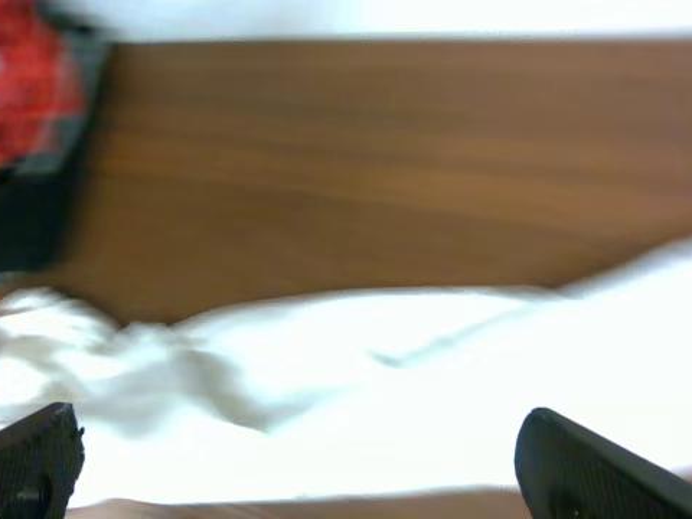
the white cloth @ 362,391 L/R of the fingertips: Right.
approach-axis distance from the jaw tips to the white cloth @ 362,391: 178 mm.
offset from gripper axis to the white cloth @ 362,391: Right 42 mm, down 142 mm.
